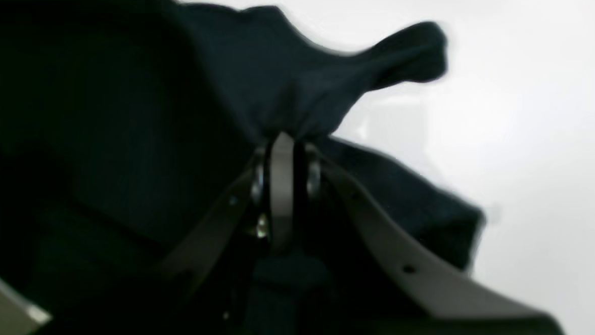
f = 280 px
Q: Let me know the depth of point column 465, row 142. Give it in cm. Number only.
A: 22.6
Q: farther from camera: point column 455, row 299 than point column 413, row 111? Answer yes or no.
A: No
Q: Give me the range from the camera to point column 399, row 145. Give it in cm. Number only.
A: 22.7
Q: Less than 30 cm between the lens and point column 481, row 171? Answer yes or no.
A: Yes
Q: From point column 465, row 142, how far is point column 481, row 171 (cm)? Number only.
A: 2.6
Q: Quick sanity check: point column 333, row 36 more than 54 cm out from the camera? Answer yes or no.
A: No
